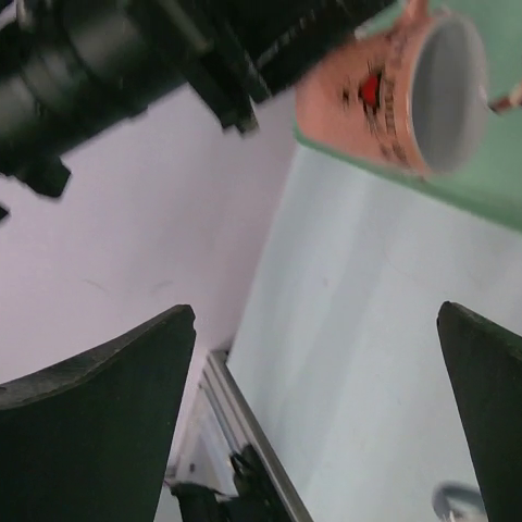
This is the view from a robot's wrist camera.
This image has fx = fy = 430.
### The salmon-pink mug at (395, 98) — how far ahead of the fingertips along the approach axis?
Roughly 81mm.

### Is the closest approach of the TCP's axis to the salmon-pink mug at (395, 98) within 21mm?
No

